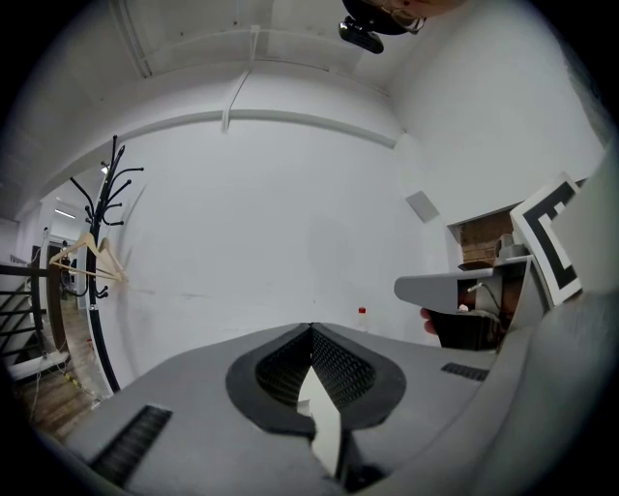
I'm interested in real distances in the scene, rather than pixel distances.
The spot at pixel 287,306 and the spot at pixel 257,236 sit about 357 mm from each other.
The distance from the camera to the spot at pixel 212,167 is 669 mm.
Between the spot at pixel 239,303 and the spot at pixel 327,258, the one that comes first in depth is the spot at pixel 239,303.
